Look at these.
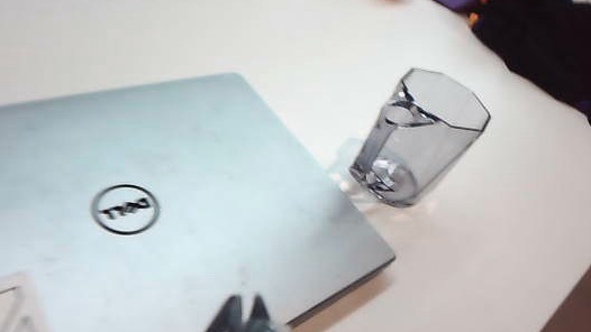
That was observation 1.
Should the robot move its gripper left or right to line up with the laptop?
Left
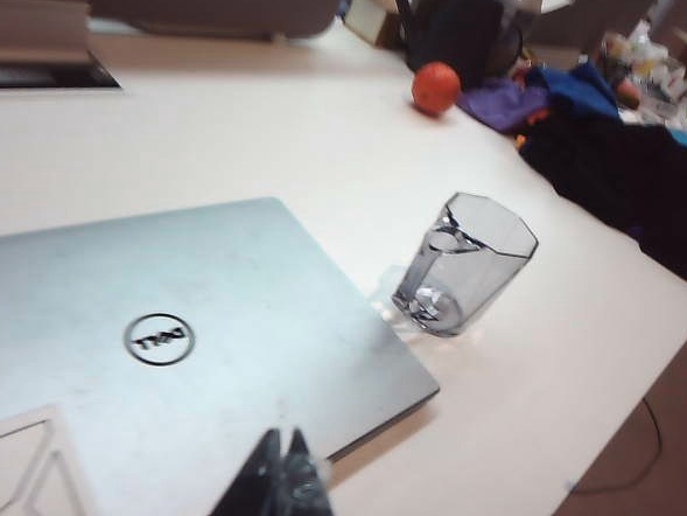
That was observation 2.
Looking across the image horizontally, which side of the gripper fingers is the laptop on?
Left
